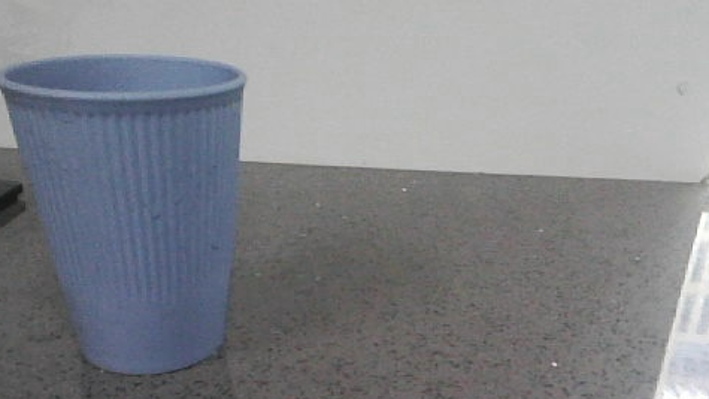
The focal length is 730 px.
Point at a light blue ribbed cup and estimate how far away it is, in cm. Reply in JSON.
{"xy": [129, 211], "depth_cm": 24.2}
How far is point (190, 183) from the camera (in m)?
0.246
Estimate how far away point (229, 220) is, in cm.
27.4
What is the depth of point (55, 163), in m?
0.235
